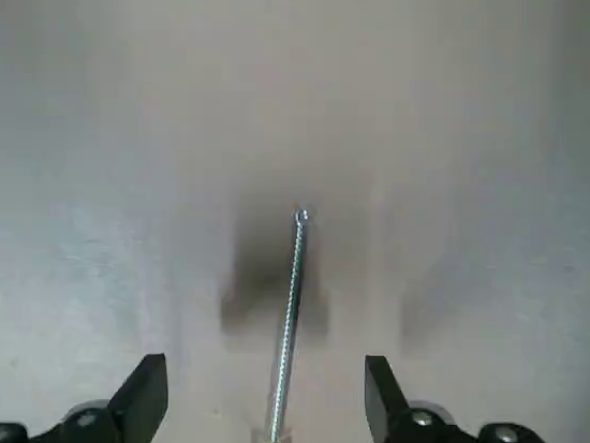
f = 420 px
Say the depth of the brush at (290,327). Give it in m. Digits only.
0.177

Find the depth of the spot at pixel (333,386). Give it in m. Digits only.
0.181

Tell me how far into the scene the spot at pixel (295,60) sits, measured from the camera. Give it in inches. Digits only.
6.2

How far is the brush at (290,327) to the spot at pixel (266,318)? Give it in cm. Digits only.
1.1

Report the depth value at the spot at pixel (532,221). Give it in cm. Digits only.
16.5

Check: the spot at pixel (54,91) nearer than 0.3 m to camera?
Yes.

